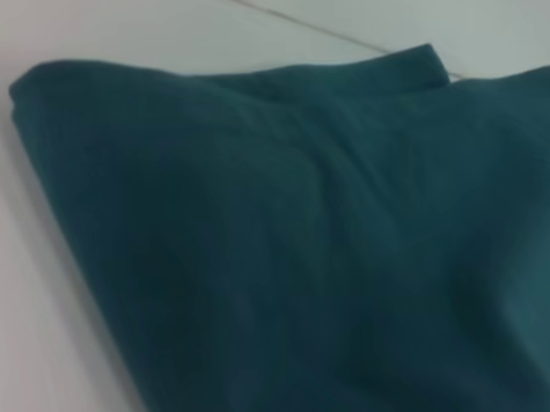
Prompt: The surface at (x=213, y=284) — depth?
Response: About 214 mm.

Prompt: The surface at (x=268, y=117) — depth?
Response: About 268 mm.

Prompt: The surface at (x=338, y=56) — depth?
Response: About 340 mm.

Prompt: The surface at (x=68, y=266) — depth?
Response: About 200 mm.

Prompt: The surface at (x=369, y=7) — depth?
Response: About 383 mm.

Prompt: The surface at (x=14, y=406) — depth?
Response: About 173 mm.

